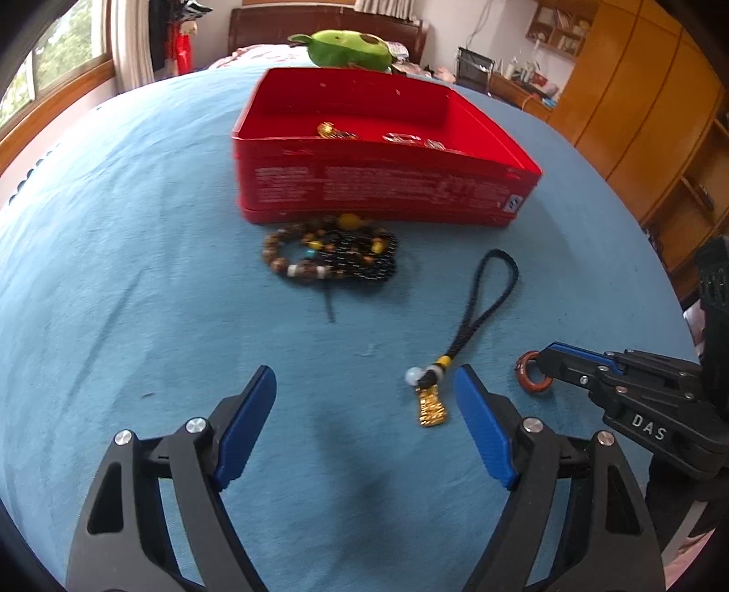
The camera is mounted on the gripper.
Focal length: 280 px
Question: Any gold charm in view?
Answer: Yes.

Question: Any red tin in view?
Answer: Yes.

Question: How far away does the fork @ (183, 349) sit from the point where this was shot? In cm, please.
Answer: Not in view.

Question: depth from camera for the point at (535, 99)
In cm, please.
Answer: Around 151.7 centimetres.

